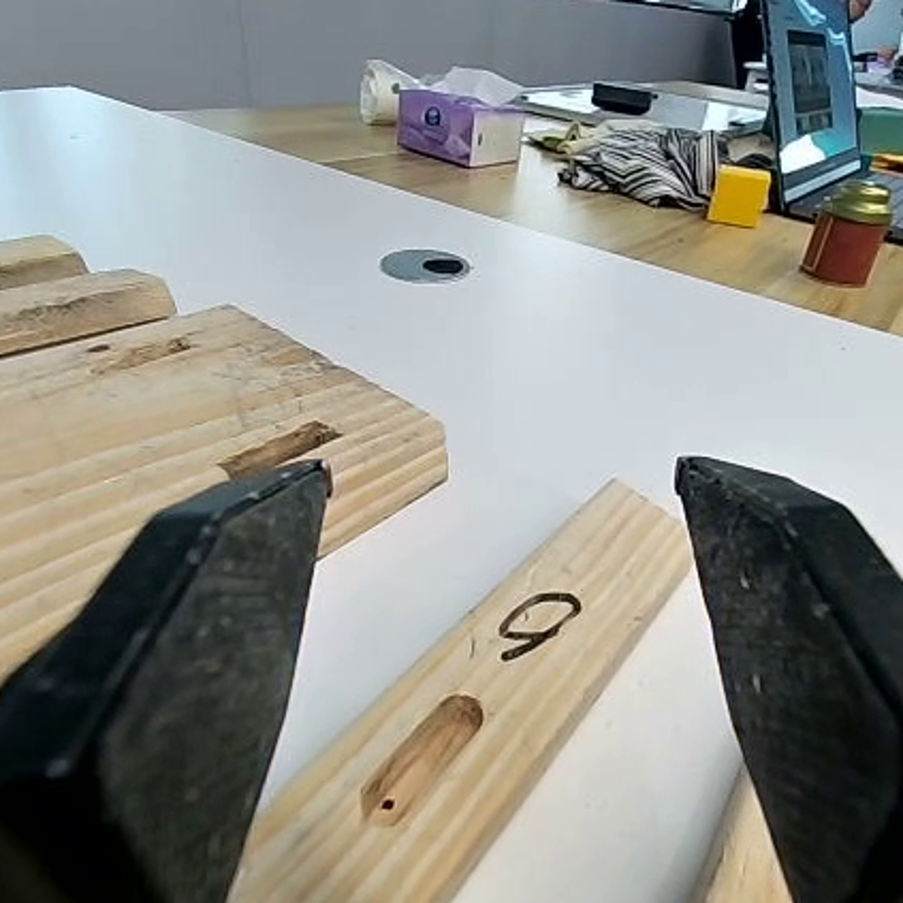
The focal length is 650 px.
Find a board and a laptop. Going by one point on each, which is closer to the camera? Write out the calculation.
Board: pixel (359, 852), depth ~ 11.8 cm
Laptop: pixel (814, 7), depth ~ 77.4 cm
Comparison: 11.8 < 77.4
Answer: board
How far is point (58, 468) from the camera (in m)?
0.193
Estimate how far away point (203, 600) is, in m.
0.064
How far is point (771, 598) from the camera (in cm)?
7.1
